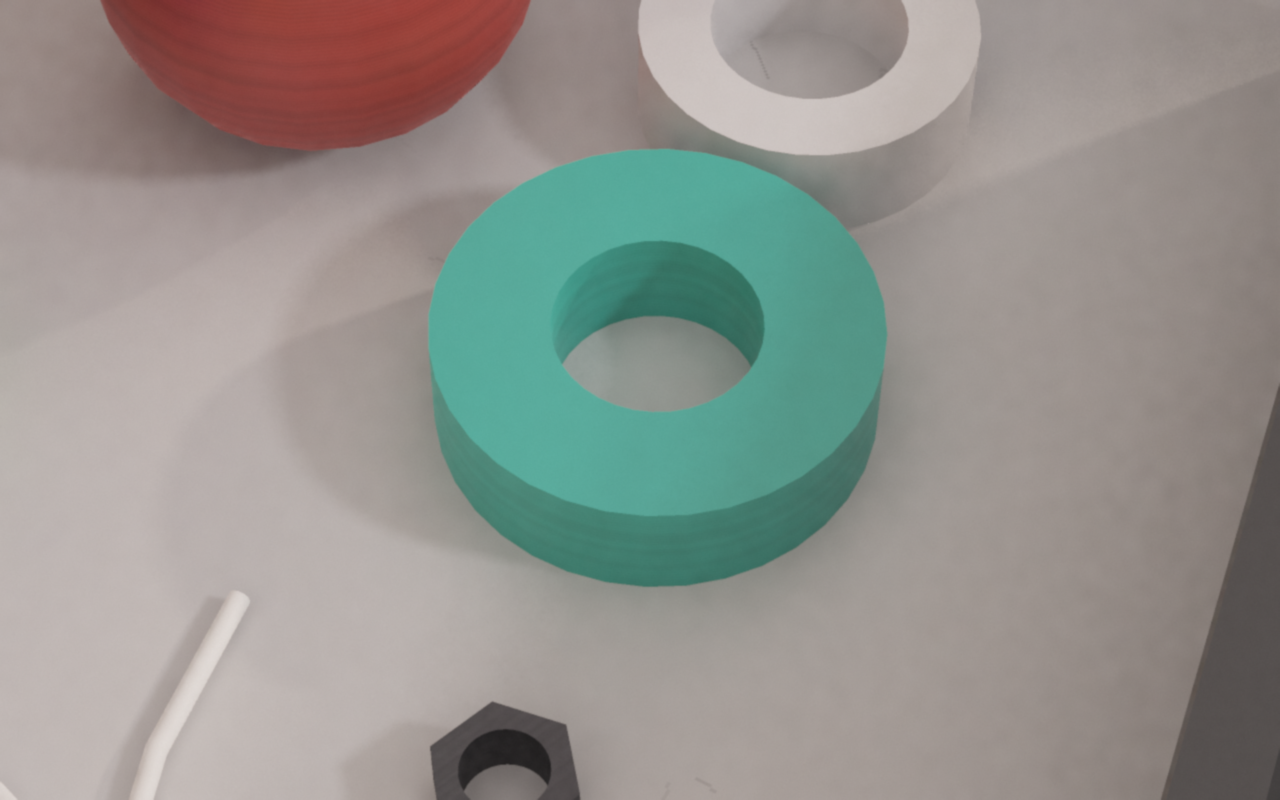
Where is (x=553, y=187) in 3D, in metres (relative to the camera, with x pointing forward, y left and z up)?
(0.469, 0.013, 0.033)

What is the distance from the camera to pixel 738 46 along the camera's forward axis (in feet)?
1.678

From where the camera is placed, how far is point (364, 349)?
0.475 meters

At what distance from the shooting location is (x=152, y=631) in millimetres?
445

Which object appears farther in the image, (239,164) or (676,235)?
(239,164)

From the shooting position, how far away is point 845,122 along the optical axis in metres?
0.477

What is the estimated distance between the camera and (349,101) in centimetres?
46.4

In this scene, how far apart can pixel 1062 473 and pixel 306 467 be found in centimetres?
11.5

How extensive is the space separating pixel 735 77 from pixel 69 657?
138mm

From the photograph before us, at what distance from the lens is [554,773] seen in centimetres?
42.0

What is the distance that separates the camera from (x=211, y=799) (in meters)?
0.429

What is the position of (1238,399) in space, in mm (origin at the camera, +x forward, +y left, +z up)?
(470, -92, 0)

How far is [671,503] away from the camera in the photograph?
435 mm

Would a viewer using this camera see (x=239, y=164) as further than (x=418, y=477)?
Yes

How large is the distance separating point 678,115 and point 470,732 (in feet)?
0.367

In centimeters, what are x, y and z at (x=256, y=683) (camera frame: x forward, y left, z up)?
(44.0, 5.5, -4.1)

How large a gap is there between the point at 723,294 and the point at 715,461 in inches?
1.50

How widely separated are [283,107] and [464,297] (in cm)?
4.1

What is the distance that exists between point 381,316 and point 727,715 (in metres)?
0.089

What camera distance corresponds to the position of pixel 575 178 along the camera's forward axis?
0.470 metres
